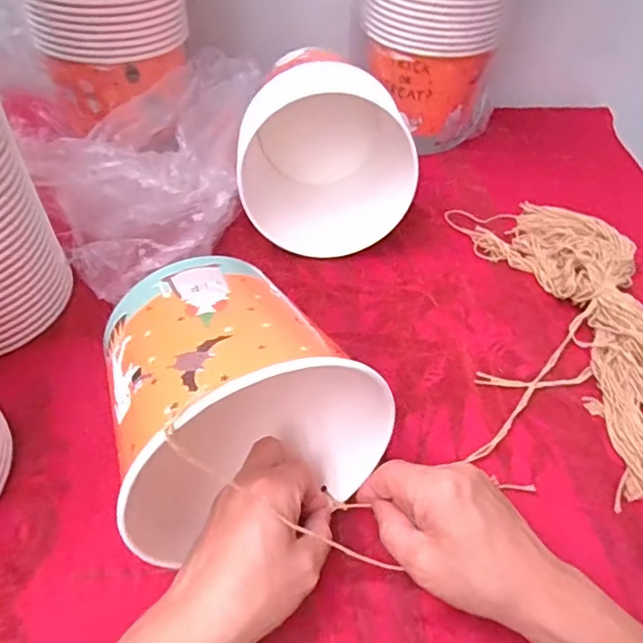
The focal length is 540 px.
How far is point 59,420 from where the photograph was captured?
413mm

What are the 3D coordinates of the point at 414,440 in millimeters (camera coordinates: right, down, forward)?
(73, 93, 422)

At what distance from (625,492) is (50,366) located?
0.464 meters

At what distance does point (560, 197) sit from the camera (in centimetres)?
68.0

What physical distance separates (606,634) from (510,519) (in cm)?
6.8

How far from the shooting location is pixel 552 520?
38.0 cm

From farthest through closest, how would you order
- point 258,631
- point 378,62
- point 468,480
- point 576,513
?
point 378,62 → point 576,513 → point 468,480 → point 258,631

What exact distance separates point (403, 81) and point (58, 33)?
1.238ft

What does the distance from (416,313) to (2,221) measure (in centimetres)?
36.1

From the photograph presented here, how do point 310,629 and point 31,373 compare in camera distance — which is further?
point 31,373

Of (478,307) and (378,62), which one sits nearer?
(478,307)

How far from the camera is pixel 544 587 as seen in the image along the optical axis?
285mm

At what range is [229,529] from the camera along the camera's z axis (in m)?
0.292

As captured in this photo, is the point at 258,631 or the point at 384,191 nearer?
the point at 258,631

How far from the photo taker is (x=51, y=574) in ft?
1.113

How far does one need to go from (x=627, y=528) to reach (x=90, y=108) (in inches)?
25.32

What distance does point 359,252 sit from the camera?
55.7 cm

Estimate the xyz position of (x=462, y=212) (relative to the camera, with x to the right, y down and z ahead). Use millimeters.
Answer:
(162, -126, 620)

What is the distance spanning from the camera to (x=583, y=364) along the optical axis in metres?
0.471

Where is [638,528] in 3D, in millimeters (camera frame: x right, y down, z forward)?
(224, 146, 380)

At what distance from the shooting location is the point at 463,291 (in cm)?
53.7

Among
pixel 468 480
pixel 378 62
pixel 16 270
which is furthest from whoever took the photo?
pixel 378 62
